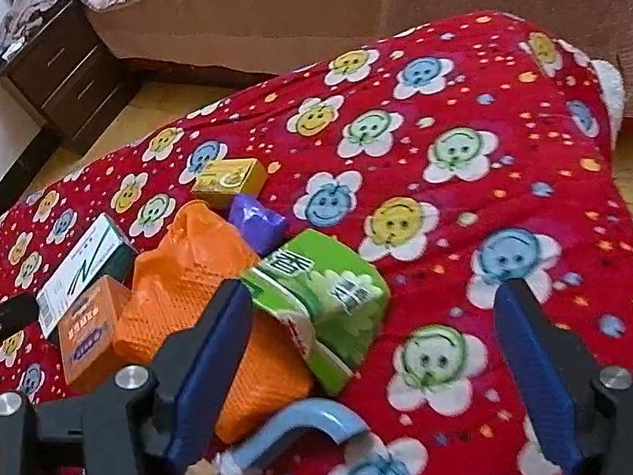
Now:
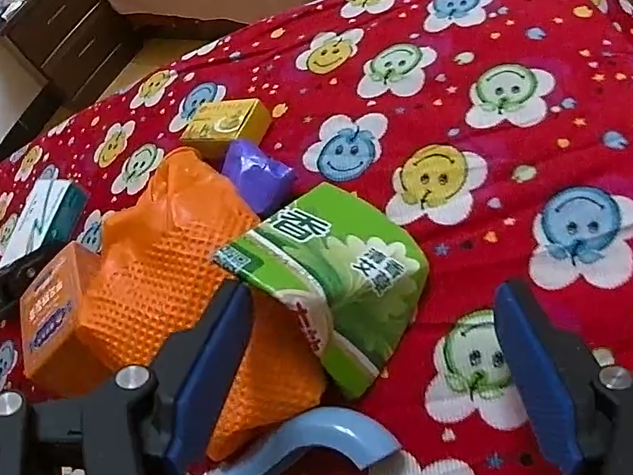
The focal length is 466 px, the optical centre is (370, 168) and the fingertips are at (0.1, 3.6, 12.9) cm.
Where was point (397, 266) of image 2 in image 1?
[363, 292]
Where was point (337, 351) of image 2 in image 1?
[319, 356]
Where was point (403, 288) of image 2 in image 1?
[369, 309]
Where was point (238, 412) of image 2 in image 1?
[245, 402]
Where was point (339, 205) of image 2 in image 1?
[322, 246]
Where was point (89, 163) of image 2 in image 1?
[107, 209]
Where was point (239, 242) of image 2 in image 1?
[244, 276]
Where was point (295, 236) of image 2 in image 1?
[286, 271]
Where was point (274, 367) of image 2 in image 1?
[271, 367]
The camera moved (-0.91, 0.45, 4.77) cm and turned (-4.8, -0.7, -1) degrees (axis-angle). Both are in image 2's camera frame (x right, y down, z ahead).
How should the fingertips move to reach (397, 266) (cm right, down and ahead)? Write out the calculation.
Same point in image 1: (363, 292)
Lens distortion: small
Corrected for the turn = (363, 292) rotated by (4.8, 0.7, 1) degrees = (367, 251)
Shift in x = 367 - 397 = -30 px
Pixels from centre = 367 - 370 = -3 px
Depth = (focal length · move right - pixels from centre · move ahead) / shift = (466 · (-0.91) - (-3) · 4.77) / (-30) = (-424.06 - (-14.31)) / (-30) = -409.75 / (-30) = 13.7 cm
Right of the camera = (x - centre x) · depth / focal length = (397 - 370) · 13.7 / 466 = 0.8 cm
Down from the camera = (y - centre y) · depth / focal length = (266 - 168) · 13.7 / 466 = 2.9 cm
Offset = (right, down, depth) - fingertips = (0.8, 2.9, 13.7) - (0.1, 3.6, 12.9) = (0.7, -0.7, 0.8) cm
Would the fingertips close on that exact spot? maybe
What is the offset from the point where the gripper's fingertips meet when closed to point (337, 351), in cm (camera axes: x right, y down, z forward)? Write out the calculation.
Same point in image 1: (319, 356)
Lens distortion: too large to triangulate
Estimated depth ≈ 12.7 cm
Right of the camera ≈ -0.9 cm
Down from the camera ≈ 5.3 cm
Offset = (right, down, depth) - fingertips = (-0.9, 5.3, 12.7) - (0.1, 3.6, 12.9) = (-1.0, 1.7, -0.2) cm
Would the fingertips close on that exact spot? maybe
